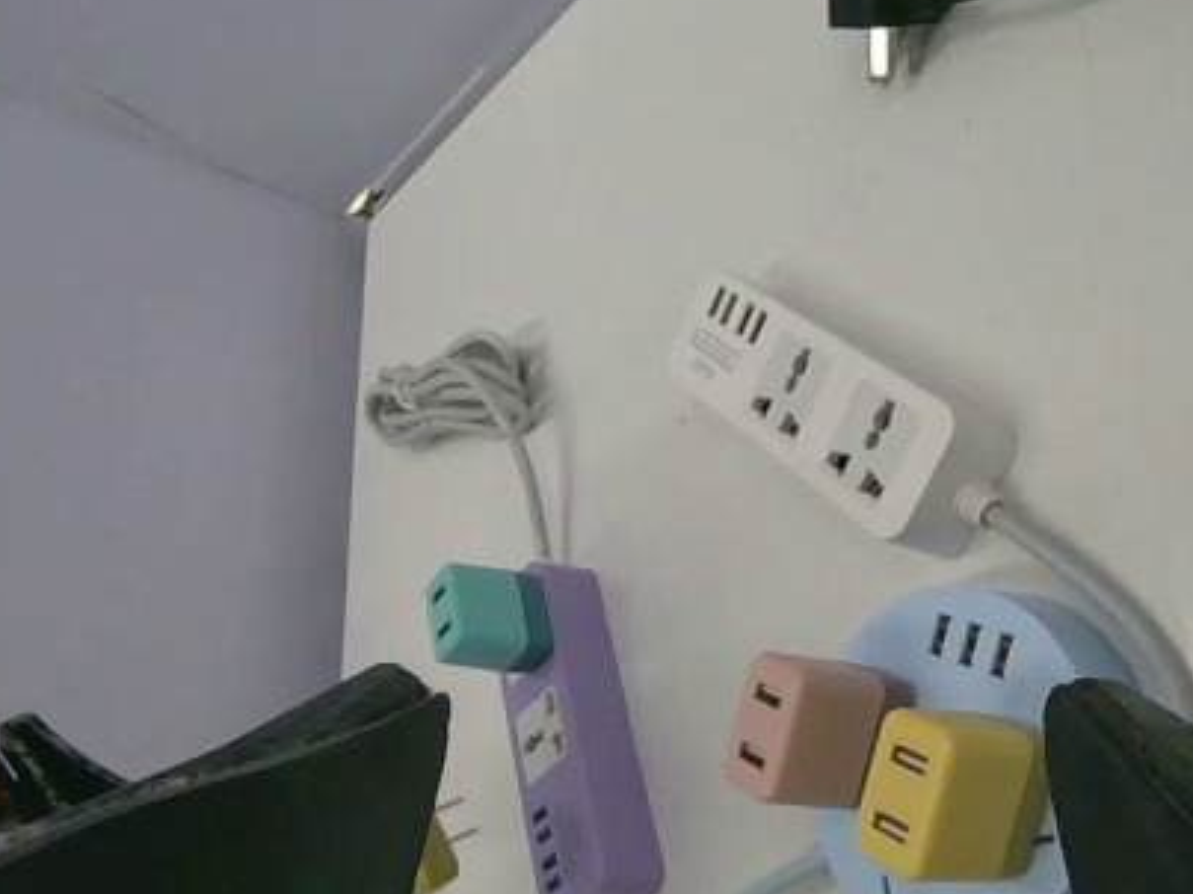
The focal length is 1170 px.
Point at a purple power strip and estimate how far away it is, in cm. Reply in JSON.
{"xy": [566, 708], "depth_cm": 49.0}
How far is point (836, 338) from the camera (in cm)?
40.1
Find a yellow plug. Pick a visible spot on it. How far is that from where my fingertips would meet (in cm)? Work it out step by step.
Where the fingertips would meet: pixel (739, 705), depth ≈ 14.9 cm
Yellow plug: pixel (954, 797), depth ≈ 28.4 cm
Ahead = object depth - fingertip depth = 28.4 - 14.9 = 13.5 cm
Right of the fingertips ≈ 5.0 cm
Down from the fingertips ≈ 4.0 cm
Distance = √(ahead² + right² + down²) = √(13.5² + 5.0² + 4.0²) = 14.9 cm
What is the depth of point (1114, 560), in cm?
33.9
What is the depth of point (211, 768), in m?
0.11
